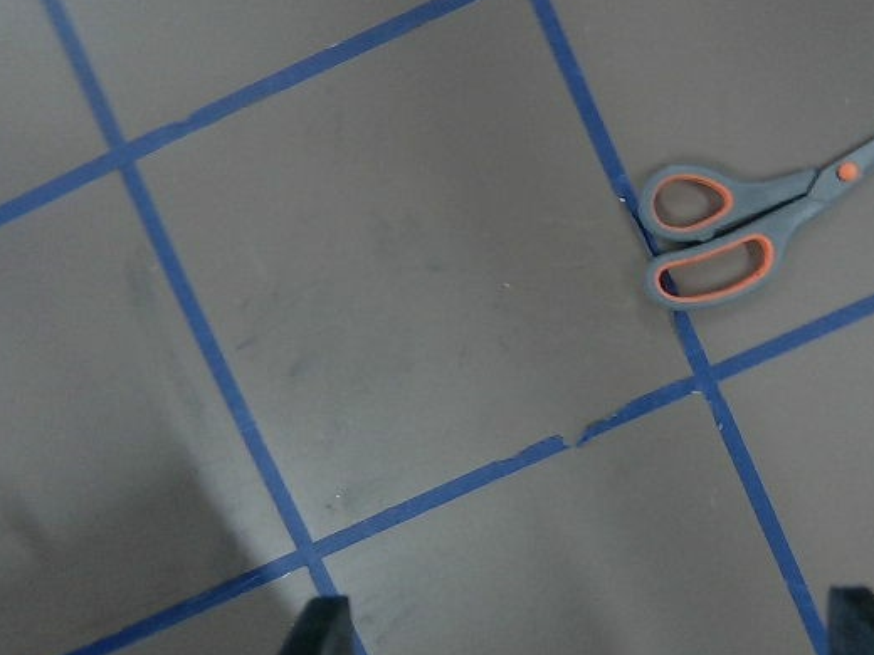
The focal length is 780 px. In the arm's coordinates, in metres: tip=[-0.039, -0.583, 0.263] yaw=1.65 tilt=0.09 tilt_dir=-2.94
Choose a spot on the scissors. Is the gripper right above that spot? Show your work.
Scissors: pixel (755, 217)
Where the gripper would land: (559, 423)
Gap right in the picture ≈ 0.108 m
Gap up in the picture ≈ 0.109 m
Picture right, in the arm's axes = (cos(yaw), sin(yaw)) = (cos(1.65), sin(1.65)) = (-0.079, 0.997)
Picture up, in the arm's axes = (-sin(yaw), cos(yaw)) = (-0.997, -0.079)
Move = gap right × picture right + gap up × picture up = 0.108 × (-0.079, 0.997) + 0.109 × (-0.997, -0.079) = (-0.117, 0.099) m
Target = tip + move = (-0.039, -0.583) + (-0.117, 0.099) = (-0.156, -0.484) m
Length of the move = √((-0.117)² + 0.099²) = 0.153 m
Lined up (within 0.02 m)? 0.153 ≥ 0.02, so no
